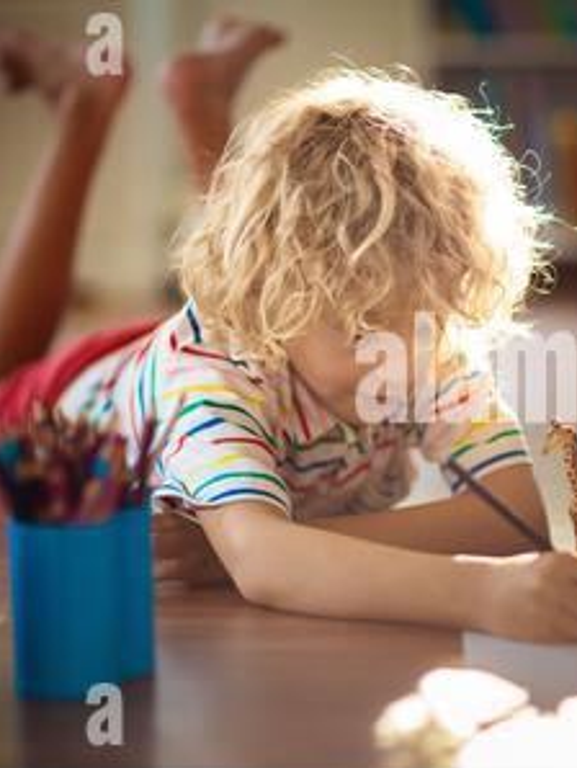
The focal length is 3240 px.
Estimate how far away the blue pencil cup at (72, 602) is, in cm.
179.1
